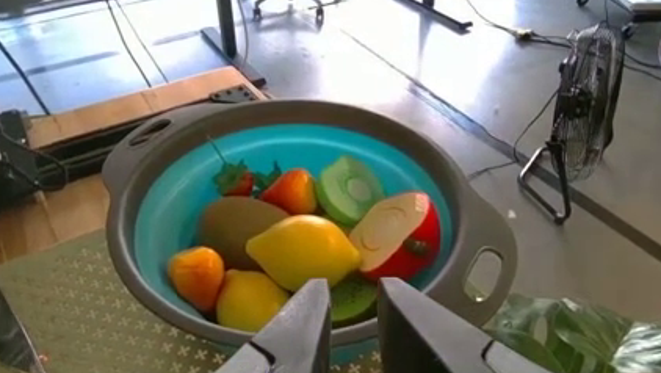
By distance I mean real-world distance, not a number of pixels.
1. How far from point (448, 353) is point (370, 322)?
roughly 0.151 m
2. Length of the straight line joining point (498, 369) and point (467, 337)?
Close to 0.010 m.
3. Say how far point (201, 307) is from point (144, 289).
About 0.048 m, straight-line.
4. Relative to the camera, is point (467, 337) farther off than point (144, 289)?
No.
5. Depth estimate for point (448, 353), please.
About 0.070 m from the camera.
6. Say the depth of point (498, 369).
0.066 m.
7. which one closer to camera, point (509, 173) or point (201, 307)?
I'd say point (201, 307).
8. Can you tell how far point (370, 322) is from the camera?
It's about 0.216 m away.
